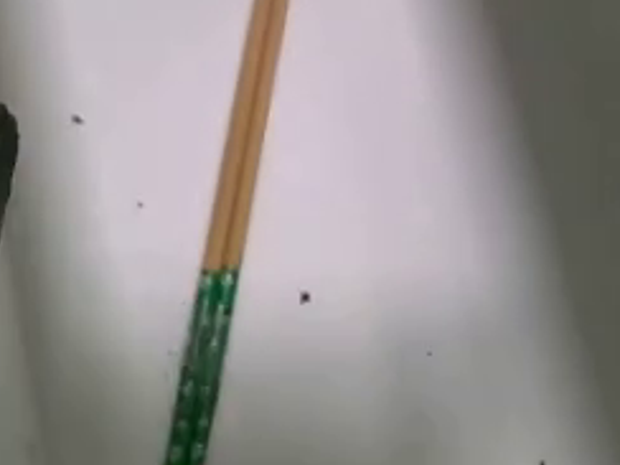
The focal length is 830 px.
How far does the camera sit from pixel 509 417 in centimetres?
31.3

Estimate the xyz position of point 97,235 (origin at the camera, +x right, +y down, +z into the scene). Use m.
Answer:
(-0.076, 0.001, 0.291)

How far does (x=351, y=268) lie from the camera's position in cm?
30.3

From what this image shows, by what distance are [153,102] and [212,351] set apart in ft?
0.297

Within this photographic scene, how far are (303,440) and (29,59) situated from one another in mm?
167

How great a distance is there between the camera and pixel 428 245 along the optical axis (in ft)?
1.016

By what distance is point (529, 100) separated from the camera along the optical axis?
322 mm

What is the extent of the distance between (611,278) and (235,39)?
17.0 cm

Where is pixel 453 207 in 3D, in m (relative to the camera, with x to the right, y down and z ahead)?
(0.053, -0.010, 0.313)

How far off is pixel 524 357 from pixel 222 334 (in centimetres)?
11.3

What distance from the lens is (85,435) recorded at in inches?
11.29

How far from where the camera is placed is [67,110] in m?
0.291

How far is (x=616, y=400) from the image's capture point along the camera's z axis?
323mm

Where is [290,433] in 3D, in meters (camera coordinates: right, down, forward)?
(-0.008, 0.069, 0.296)

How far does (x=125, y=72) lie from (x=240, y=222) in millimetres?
68

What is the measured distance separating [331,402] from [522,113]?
132 millimetres

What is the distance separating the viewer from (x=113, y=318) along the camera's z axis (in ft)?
0.953

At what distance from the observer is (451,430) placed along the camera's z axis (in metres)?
0.308
